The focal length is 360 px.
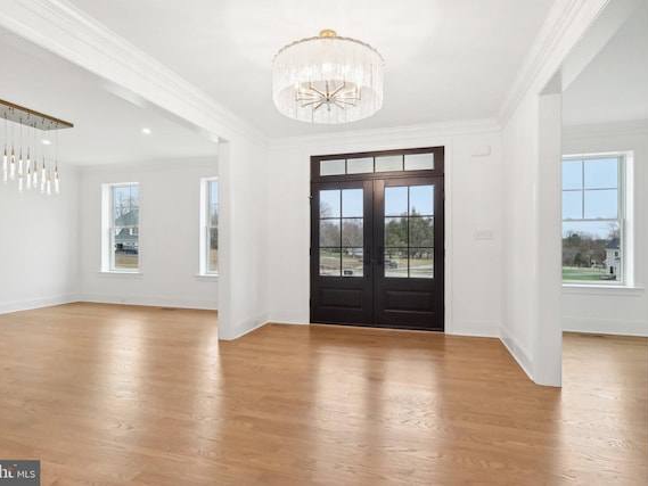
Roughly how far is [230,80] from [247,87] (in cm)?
21

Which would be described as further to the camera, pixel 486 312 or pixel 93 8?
pixel 486 312

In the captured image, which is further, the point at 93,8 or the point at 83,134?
the point at 83,134

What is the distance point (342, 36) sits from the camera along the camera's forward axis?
2.62 meters

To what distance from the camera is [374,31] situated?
8.93 feet

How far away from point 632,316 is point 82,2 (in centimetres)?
680

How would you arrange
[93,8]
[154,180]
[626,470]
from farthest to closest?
[154,180] > [93,8] > [626,470]

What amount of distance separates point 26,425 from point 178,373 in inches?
45.8

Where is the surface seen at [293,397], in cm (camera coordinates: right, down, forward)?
(-25, 126, 290)

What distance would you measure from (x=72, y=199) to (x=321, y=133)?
19.1ft

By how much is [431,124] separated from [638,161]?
2.81 m

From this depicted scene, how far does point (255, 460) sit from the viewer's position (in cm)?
206

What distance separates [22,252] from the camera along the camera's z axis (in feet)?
21.8

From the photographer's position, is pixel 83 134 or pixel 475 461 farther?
pixel 83 134

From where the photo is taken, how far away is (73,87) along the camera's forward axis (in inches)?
146

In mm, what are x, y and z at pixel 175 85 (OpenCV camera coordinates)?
(-1451, -1540, 3500)

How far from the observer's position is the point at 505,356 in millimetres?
3941

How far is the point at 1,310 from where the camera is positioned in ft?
20.5

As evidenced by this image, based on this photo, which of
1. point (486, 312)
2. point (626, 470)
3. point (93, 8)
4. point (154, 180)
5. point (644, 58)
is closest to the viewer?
point (626, 470)

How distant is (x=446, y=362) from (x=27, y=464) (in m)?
3.45

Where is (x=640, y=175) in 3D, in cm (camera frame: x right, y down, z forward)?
(425, -90, 476)

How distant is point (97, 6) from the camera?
243cm

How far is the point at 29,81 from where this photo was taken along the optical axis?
11.7 feet
